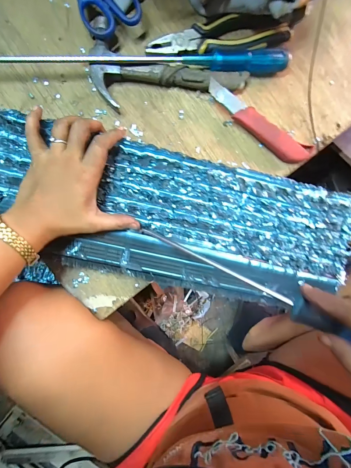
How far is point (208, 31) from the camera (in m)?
0.322
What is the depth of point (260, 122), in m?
0.330
